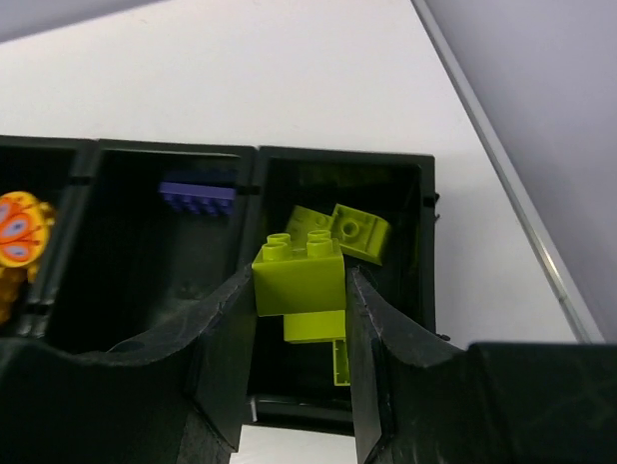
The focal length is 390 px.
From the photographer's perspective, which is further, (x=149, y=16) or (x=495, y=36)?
(x=149, y=16)

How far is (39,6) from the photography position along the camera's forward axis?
0.42 m

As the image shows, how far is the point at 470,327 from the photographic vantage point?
29.1cm

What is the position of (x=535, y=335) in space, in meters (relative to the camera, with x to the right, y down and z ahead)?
(0.168, 0.076, 0.285)

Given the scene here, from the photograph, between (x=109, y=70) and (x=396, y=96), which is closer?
(x=396, y=96)

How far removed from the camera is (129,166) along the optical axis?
0.963 ft

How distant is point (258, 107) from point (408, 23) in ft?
0.58

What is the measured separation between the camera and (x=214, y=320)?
9.2cm

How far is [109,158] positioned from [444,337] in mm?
276

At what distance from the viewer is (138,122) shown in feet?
1.25

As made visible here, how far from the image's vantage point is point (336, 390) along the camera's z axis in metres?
0.28

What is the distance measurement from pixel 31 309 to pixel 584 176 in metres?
0.39

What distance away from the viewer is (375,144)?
349 millimetres

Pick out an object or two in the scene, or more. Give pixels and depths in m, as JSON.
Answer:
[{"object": "tray", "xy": [425, 240], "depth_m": 0.238}, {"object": "blue brick", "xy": [197, 196], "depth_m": 0.308}]

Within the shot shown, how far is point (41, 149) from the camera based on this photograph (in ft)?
0.94

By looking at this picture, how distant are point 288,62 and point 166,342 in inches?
14.31

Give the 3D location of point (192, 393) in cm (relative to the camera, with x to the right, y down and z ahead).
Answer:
(-2.1, 2.9, 7.1)

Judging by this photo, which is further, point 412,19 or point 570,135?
point 412,19
